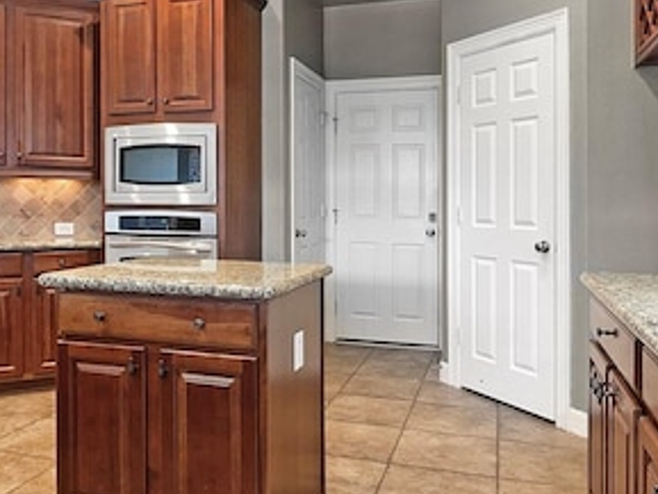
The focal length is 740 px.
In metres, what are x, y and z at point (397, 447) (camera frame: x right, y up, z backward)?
(0.32, -0.96, -3.49)

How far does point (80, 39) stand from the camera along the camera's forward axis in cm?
488

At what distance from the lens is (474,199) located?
4545 mm

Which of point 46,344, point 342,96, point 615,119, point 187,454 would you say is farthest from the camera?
point 342,96

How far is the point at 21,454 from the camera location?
3300 mm

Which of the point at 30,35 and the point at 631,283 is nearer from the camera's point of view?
the point at 631,283

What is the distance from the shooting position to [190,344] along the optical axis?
7.29 feet

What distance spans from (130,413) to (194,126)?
2.62 meters

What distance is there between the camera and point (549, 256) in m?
3.96

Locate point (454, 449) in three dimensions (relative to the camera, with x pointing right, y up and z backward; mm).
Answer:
(584, -964, -3476)

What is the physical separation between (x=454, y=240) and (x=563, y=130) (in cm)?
110

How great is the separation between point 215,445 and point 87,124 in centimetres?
329

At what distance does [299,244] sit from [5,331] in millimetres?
2215

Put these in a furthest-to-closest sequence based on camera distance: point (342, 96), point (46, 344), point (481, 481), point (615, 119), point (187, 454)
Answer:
point (342, 96)
point (46, 344)
point (615, 119)
point (481, 481)
point (187, 454)

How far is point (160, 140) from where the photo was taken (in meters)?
4.61

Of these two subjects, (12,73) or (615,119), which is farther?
(12,73)

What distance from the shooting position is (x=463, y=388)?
4630 mm

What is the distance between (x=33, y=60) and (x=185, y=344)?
324 cm

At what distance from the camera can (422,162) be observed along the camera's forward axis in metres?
6.17

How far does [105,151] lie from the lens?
4737 mm

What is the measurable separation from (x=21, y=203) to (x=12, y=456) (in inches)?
87.6

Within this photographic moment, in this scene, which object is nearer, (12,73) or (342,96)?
(12,73)

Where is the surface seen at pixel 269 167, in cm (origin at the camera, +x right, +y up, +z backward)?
(-41, 52, -503)
